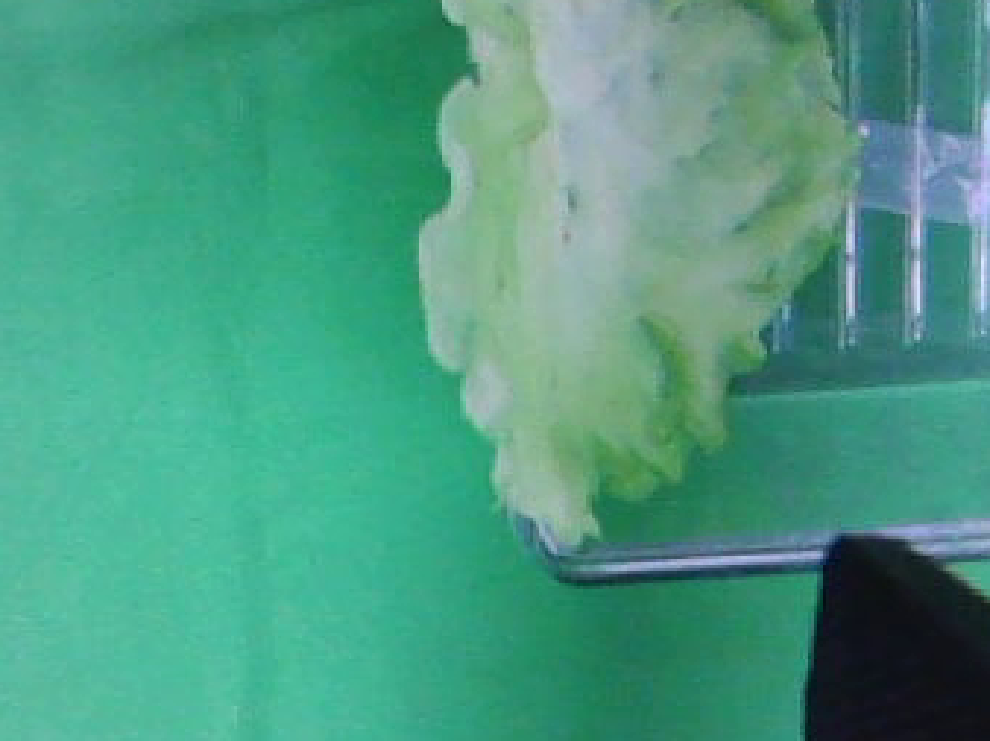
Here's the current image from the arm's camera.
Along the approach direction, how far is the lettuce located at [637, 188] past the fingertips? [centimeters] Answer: approximately 11.5 cm
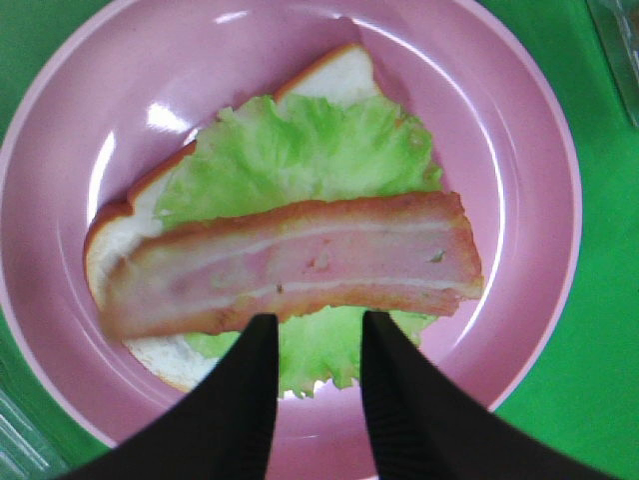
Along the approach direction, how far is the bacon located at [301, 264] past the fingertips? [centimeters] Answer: approximately 5.7 cm
